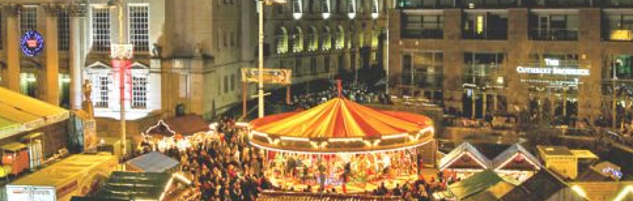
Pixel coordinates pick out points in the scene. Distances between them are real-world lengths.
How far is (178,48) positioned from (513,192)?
3575cm

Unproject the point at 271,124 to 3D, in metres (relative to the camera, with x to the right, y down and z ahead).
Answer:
(-1.81, 0.97, 36.62)

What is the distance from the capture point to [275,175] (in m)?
37.3

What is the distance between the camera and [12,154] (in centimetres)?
3203

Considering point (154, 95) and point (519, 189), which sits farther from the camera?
point (154, 95)

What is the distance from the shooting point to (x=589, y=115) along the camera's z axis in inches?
2037

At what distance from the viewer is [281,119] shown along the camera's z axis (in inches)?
1486

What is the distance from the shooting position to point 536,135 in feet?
144

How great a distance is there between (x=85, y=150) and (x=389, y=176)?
12505 millimetres

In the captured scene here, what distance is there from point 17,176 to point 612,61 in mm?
34031

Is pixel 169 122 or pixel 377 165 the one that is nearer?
pixel 377 165

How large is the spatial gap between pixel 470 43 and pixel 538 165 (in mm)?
21853

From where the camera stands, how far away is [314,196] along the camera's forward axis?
2721 cm

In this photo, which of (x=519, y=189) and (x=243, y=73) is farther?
(x=243, y=73)

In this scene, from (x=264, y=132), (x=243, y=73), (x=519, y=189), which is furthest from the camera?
(x=243, y=73)

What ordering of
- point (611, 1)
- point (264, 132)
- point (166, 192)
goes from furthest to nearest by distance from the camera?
point (611, 1) → point (264, 132) → point (166, 192)

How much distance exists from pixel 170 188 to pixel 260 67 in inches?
432

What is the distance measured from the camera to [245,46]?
2517 inches

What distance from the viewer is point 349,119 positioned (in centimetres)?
3558

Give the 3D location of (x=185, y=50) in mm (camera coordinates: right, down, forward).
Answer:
(-8132, -3115, 56360)

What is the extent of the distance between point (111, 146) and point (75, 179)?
12.4 meters

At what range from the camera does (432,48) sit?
185ft

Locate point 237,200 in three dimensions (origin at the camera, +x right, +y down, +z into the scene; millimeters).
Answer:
(-2693, 3405, 31054)
